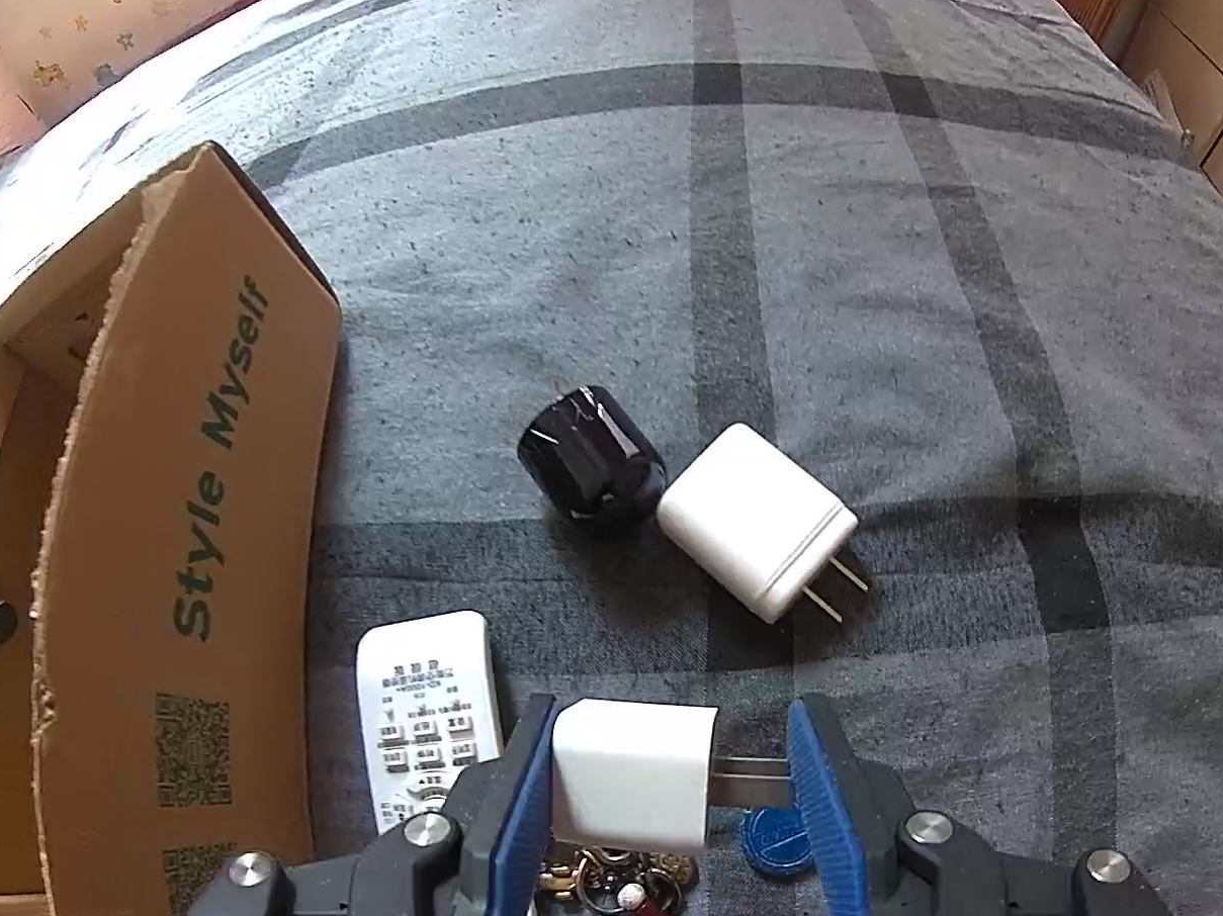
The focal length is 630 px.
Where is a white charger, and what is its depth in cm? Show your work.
Position in the image: (744, 512)
Endpoints: (725, 586), (819, 482)
Span in the image = sqrt((819 - 725)**2 + (586 - 482)**2) = 140 px
Real span ~ 4.3 cm
Distance = focal length * real span / span in the image = 630 * 4.3 / 140 = 19.4 cm
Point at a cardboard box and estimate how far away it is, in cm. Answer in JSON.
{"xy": [143, 575], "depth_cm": 12.2}
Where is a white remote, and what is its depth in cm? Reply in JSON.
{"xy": [429, 717], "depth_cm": 17.6}
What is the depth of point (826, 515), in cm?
18.3
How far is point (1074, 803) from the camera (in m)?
0.164
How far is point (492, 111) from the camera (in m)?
0.294
